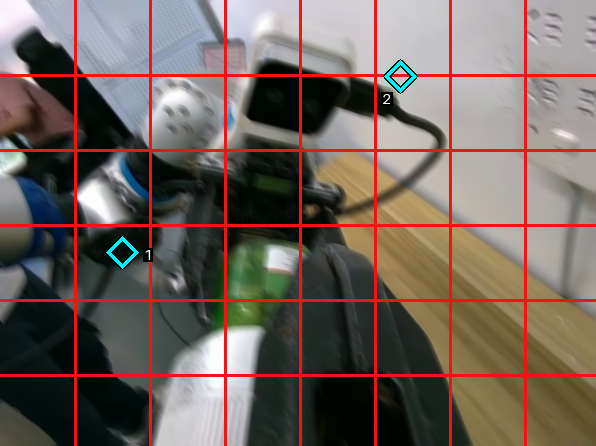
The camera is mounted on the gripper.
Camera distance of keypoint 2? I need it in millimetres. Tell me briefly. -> It's roughly 447 mm from the lens.
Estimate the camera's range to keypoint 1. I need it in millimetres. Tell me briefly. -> Depth: 321 mm.
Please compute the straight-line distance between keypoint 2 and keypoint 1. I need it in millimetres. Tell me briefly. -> Around 374 mm.
